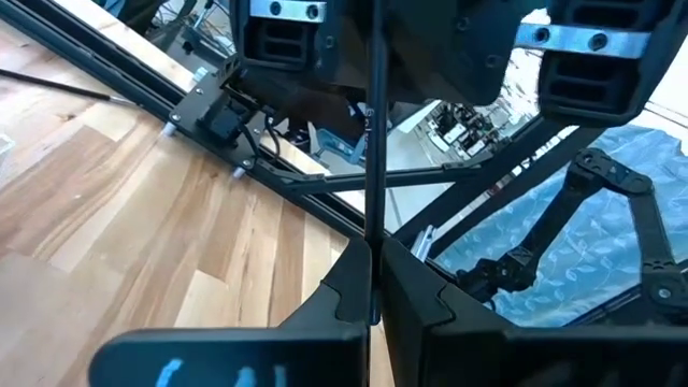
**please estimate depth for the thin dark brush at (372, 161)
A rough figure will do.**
Approx. 10 cm

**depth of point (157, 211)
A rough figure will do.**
Approx. 37 cm

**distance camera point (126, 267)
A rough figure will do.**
Approx. 30 cm

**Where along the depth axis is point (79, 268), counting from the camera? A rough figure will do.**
Approx. 27 cm

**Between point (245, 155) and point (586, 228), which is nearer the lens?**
Point (245, 155)

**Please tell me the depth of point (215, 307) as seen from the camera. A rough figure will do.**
Approx. 34 cm

